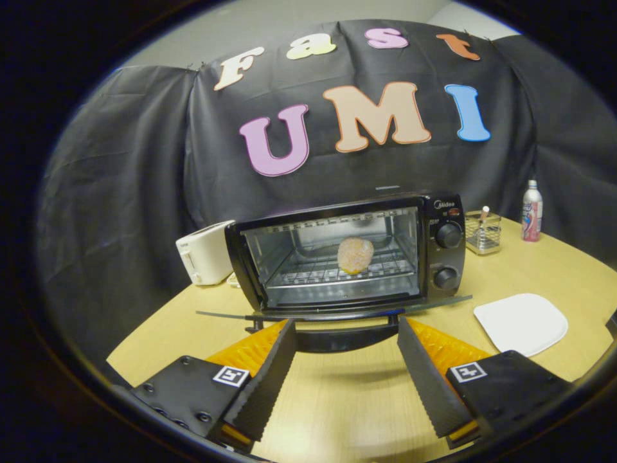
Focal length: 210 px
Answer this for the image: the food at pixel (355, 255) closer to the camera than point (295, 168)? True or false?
True
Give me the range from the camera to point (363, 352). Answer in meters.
0.230
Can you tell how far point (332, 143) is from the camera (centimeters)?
70.4
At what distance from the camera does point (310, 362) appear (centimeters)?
23.1
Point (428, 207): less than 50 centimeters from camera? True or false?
True
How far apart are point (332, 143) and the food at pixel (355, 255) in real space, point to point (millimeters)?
567
